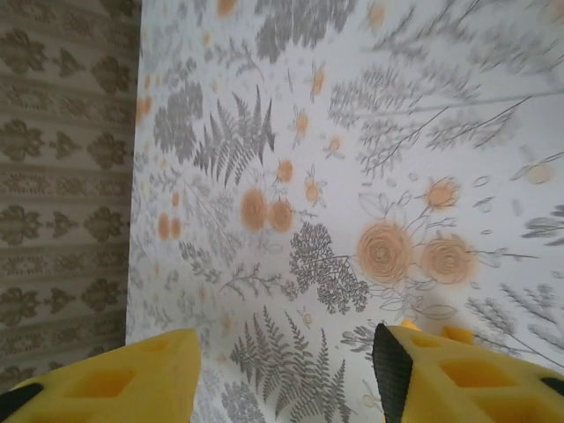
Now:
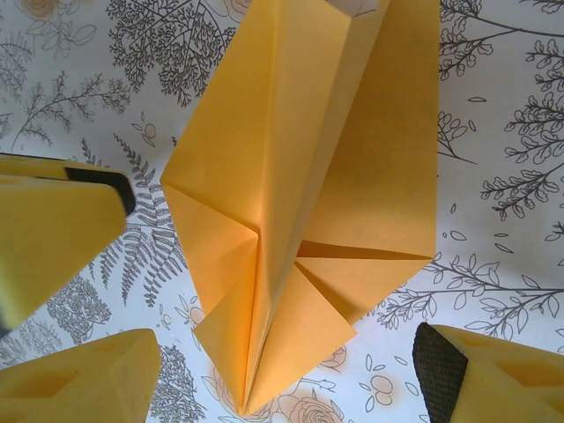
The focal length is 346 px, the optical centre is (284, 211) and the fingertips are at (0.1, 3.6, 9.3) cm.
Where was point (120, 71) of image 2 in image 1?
[294, 277]
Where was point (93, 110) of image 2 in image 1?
[274, 292]
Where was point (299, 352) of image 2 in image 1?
out of view
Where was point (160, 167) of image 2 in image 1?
[312, 343]
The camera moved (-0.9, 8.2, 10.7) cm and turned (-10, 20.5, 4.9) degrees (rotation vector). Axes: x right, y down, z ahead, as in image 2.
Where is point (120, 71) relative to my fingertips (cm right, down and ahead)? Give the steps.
Same point in image 1: (294, 277)
Lens distortion: small
Corrected for the turn = (294, 277) rotated by (10, -20.5, -4.9) degrees = (170, 221)
Disparity in y = 221 - 71 = 150 px
Pixels from centre = 221 - 211 = 10 px
Depth = (focal length * move down - pixels from centre * move ahead) / disparity = (346 * 8.2 - 10 * 10.7) / 150 = (2837.2 - 107) / 150 = 2730.2 / 150 = 18.2 cm
Right of the camera ~ -8.8 cm
Down from the camera ~ -7.4 cm
Offset = (right, down, depth) - fingertips = (-8.8, -7.4, 18.2) - (0.1, 3.6, 9.3) = (-8.9, -11.0, 8.9) cm
Between the fingers? no
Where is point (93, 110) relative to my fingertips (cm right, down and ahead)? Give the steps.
Same point in image 1: (274, 292)
Lens distortion: small
Corrected for the turn = (274, 292) rotated by (10, -20.5, -4.9) degrees = (150, 239)
Disparity in y = 239 - 110 = 129 px
Pixels from centre = 239 - 211 = 28 px
Depth = (focal length * move down - pixels from centre * move ahead) / disparity = (346 * 8.2 - 28 * 10.7) / 129 = (2837.2 - 299.6) / 129 = 2537.6 / 129 = 19.7 cm
Right of the camera = (x - centre x) * depth / focal length = (93 - 284) * 19.7 / 346 = -10.9 cm
Down from the camera = (y - centre y) * depth / focal length = (110 - 211) * 19.7 / 346 = -5.8 cm
Offset = (right, down, depth) - fingertips = (-10.9, -5.8, 19.7) - (0.1, 3.6, 9.3) = (-11.0, -9.4, 10.4) cm
Between the fingers? no
